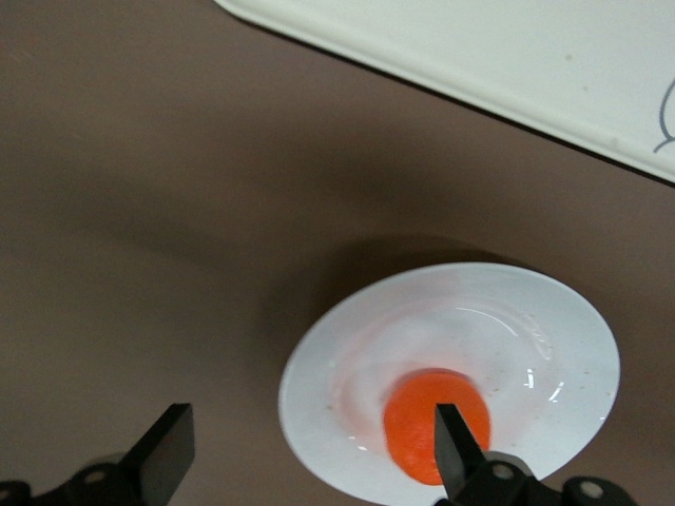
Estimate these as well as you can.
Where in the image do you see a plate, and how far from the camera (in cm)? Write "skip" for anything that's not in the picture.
548,316, 26 centimetres
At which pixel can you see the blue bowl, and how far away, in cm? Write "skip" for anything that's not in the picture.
skip
